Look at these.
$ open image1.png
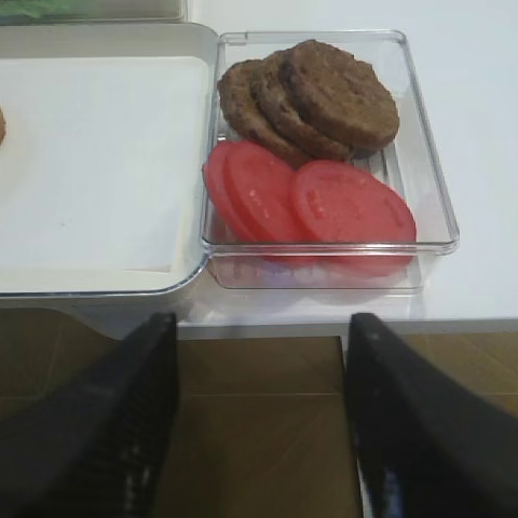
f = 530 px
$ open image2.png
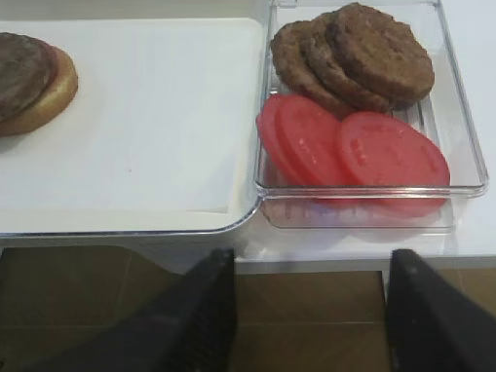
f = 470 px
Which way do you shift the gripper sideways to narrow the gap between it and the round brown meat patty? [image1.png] right
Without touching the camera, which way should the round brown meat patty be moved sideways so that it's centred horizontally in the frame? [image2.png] left
